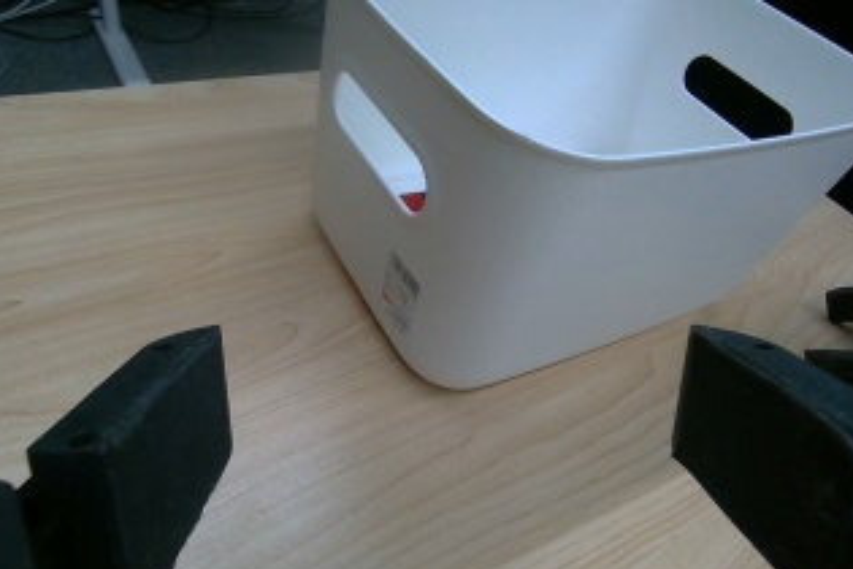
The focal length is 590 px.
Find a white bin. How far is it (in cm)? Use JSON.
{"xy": [656, 237], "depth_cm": 24.3}
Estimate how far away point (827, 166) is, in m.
0.273
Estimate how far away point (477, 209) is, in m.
0.207
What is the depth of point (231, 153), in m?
0.387
